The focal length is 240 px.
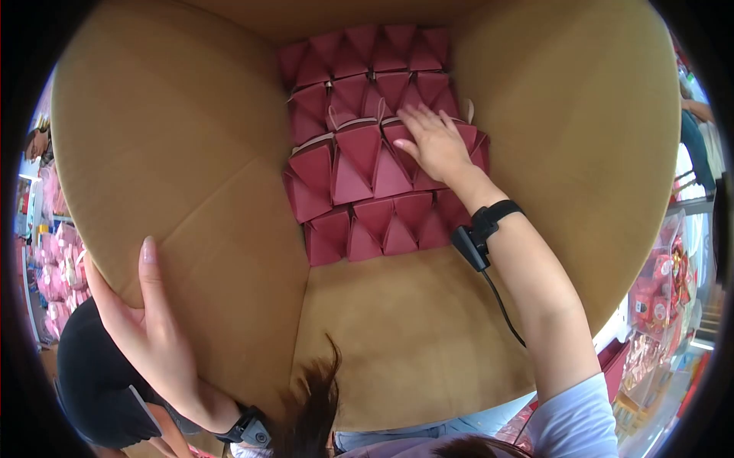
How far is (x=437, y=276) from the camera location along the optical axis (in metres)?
0.450

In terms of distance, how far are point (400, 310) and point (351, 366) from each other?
0.134 metres

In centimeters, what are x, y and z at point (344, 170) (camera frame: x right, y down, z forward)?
(-5.6, -11.5, 43.3)

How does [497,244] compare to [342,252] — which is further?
[342,252]

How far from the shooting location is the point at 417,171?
1.427 feet

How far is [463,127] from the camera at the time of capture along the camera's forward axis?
1.295 ft

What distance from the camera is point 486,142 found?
0.398 m

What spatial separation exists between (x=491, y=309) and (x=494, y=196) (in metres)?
0.204

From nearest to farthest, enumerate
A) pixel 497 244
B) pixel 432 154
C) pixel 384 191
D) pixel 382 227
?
pixel 497 244 → pixel 432 154 → pixel 384 191 → pixel 382 227

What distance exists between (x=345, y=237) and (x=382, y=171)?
0.161m

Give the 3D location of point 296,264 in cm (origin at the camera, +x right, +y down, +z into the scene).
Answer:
(-15.2, 6.5, 44.0)

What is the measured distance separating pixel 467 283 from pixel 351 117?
0.440m

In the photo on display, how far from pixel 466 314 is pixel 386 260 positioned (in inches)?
8.62

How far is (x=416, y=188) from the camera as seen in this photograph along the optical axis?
44.5 cm

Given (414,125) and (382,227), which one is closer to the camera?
(414,125)

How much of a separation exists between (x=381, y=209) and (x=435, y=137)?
0.189 meters

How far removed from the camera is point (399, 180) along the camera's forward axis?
43.9 cm

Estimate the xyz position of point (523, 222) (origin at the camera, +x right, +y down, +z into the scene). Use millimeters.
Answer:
(170, -10, 230)

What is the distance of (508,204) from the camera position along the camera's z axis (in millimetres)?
254

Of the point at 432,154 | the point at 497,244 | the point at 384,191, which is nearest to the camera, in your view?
the point at 497,244

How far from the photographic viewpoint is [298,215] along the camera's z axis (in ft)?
1.491

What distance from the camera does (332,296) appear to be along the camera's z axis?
451 mm

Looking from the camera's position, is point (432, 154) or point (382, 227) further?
point (382, 227)
